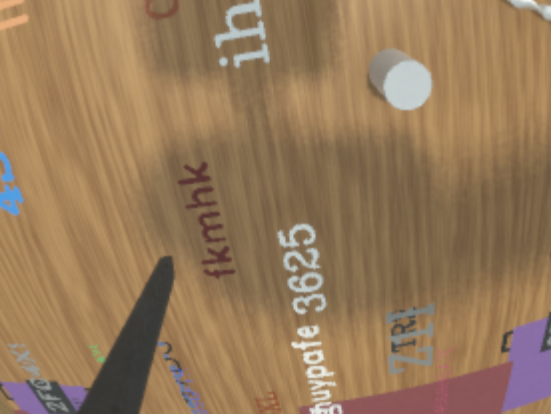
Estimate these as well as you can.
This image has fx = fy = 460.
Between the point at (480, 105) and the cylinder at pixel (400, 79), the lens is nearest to the cylinder at pixel (400, 79).
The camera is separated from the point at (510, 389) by 0.316m.
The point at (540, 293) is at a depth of 0.269m.
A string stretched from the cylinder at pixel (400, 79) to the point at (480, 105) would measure 0.063m.
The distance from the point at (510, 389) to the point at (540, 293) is 0.100m.
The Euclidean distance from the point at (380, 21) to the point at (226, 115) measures 0.082m.
